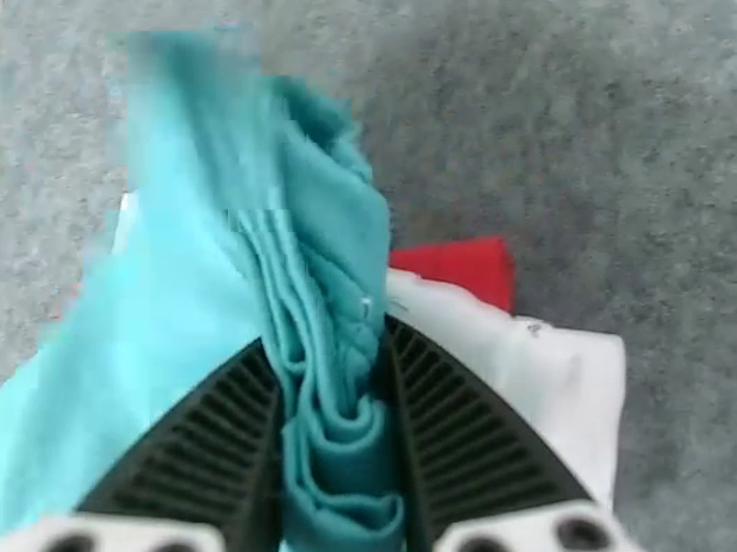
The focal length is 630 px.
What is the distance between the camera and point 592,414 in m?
0.133

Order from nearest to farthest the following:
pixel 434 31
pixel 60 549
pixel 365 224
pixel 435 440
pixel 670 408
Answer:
pixel 60 549 < pixel 435 440 < pixel 365 224 < pixel 670 408 < pixel 434 31

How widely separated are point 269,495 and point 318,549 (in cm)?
1.7

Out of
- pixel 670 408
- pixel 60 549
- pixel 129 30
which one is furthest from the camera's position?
pixel 129 30

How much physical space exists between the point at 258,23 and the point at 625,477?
183 millimetres

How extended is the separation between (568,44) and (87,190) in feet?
0.619

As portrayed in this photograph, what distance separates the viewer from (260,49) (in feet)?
0.721

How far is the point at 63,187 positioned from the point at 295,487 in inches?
8.02

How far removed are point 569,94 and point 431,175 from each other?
4.5 centimetres

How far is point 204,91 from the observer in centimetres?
13.0

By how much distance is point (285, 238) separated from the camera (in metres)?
0.119

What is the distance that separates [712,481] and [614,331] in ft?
0.132

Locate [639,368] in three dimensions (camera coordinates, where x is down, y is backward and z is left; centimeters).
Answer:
(2.3, -16.0, -6.8)

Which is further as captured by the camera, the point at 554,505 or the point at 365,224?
the point at 365,224

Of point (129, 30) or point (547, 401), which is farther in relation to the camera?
point (129, 30)

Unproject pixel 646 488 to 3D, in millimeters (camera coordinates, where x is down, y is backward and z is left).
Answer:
(52, -157, -68)

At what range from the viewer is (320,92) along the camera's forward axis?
208 millimetres

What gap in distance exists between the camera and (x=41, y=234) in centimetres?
26.5

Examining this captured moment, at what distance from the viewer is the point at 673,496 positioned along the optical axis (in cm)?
15.4

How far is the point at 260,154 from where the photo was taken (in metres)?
0.124

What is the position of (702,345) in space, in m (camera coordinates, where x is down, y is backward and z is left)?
(0.017, -0.152, -0.080)

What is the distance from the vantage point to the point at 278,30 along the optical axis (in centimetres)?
21.6

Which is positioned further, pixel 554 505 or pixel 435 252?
pixel 435 252
